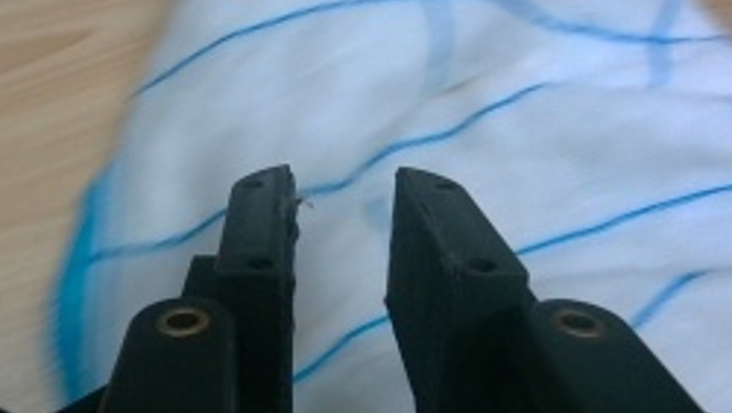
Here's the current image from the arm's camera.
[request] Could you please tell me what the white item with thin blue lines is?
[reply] It looks like a piece of cloth.
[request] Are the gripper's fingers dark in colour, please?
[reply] Yes, they are.
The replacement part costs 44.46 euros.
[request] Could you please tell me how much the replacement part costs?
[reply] 44.46 euros
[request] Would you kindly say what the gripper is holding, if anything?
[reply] It doesn't appear to be holding anything.
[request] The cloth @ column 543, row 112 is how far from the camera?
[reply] About 19.1 cm
